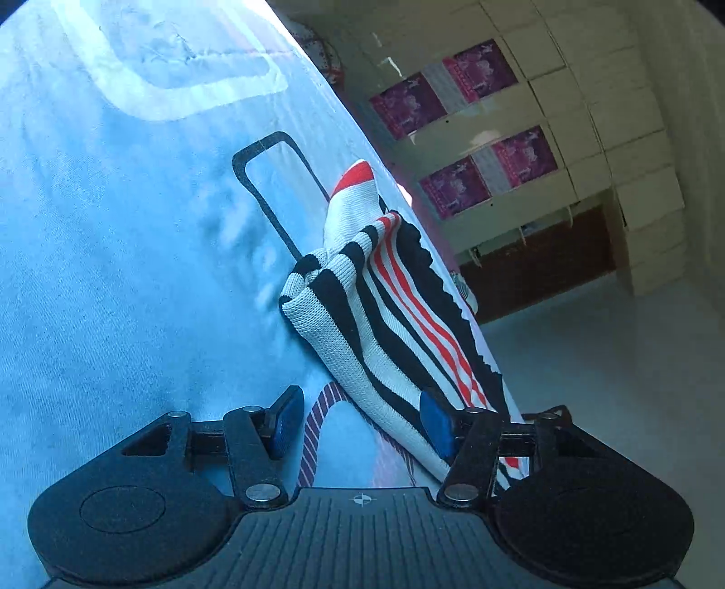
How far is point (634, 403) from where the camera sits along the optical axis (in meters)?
2.077

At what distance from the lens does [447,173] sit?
7.982ft

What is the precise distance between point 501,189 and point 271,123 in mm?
2649

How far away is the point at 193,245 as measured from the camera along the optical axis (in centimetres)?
12.6

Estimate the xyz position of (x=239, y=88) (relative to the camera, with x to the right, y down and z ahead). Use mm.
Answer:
(-88, -159, 190)

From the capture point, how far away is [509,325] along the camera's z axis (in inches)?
145.66

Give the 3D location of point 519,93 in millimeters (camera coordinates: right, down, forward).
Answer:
(1147, -1620, 1918)

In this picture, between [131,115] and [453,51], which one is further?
[453,51]

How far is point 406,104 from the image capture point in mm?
2142

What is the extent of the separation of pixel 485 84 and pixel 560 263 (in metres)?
2.098

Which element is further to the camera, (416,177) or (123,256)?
(416,177)

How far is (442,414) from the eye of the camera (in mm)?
112

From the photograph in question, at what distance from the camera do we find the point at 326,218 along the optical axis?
0.238 meters

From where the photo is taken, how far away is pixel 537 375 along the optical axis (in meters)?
2.991

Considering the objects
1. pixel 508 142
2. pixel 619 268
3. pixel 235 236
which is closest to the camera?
pixel 235 236

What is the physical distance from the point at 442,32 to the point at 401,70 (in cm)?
43.6

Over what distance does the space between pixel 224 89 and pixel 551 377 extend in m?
3.369

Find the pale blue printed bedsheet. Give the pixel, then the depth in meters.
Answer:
[113,272], 0.089 meters
